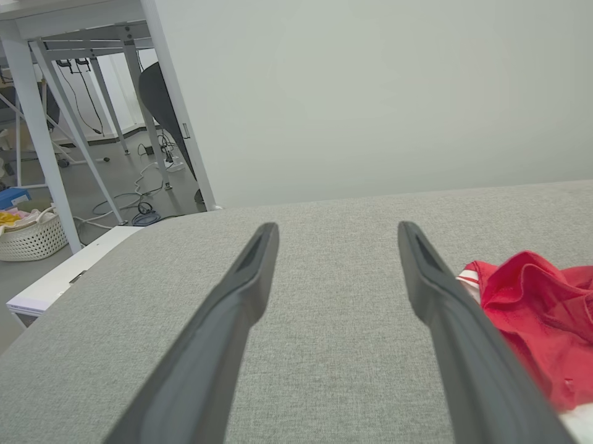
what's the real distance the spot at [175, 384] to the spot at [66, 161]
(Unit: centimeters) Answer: roughly 304.5 centimeters
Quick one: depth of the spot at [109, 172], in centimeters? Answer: roughly 216.6 centimeters
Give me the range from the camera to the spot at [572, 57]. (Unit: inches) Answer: roughly 19.9 inches
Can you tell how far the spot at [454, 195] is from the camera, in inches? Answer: roughly 17.0 inches
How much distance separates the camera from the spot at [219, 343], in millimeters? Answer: roughly 67 millimeters
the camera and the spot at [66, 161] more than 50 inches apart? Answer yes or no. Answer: yes
